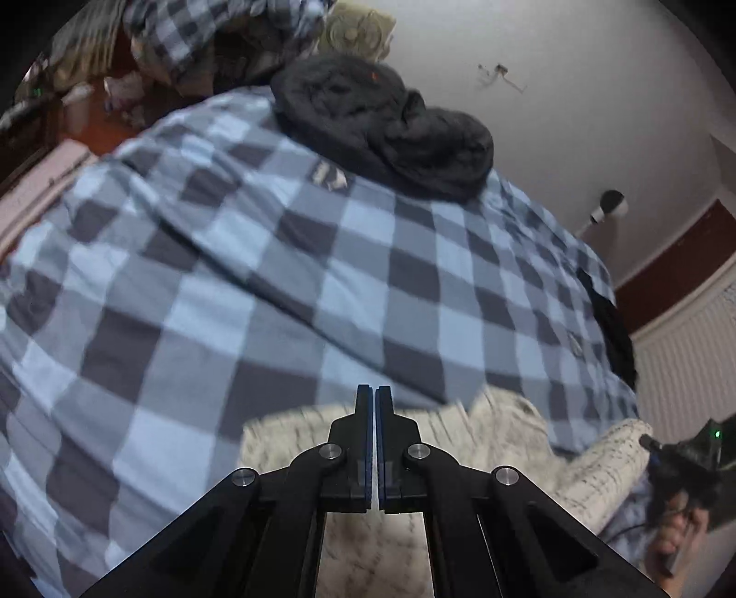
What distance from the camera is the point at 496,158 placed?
5.797ft

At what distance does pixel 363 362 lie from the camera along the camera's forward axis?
0.964 feet

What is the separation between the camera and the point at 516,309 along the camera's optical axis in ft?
1.570

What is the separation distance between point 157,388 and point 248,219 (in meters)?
0.224

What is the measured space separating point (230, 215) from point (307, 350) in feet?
0.647

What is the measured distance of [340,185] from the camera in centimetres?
43.8

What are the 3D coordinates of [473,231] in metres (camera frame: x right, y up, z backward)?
(0.210, 0.184, -0.558)

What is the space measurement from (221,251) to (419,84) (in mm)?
1972

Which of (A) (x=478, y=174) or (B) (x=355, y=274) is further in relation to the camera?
(A) (x=478, y=174)

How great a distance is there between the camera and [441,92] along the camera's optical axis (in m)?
1.457

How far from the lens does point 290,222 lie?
34.5 centimetres

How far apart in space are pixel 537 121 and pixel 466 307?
2.024 m

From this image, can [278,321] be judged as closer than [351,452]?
No

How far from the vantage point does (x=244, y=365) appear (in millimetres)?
236

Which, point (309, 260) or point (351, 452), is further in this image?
point (309, 260)

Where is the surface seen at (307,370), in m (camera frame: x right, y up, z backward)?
(-0.063, -0.050, -0.262)

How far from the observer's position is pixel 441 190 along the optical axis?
545 mm

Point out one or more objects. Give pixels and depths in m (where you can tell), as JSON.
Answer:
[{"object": "blue-and-grey checked bedspread", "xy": [229, 275], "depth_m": 0.271}, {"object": "beige box fan", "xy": [354, 32]}, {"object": "black padded coat", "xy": [381, 120], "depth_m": 0.491}, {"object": "cream tweed jacket", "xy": [506, 433]}]
